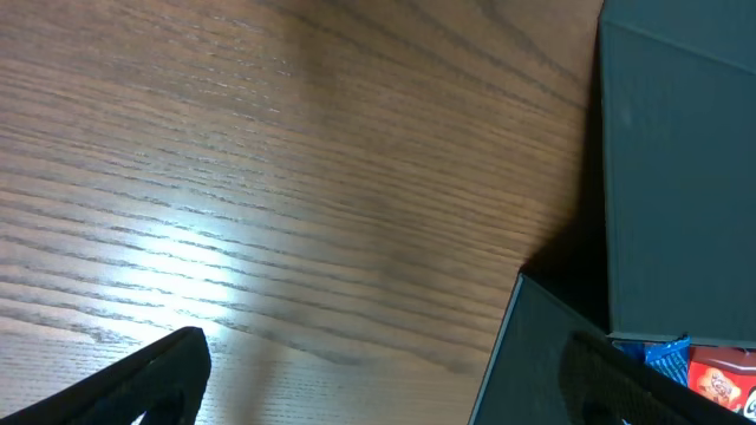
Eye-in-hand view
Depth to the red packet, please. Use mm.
Relative to the camera, the red packet sits at a depth of 240 mm.
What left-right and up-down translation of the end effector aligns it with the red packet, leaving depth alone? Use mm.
Lining the jaws up with the red packet requires a translation of 217 mm right and 121 mm down.
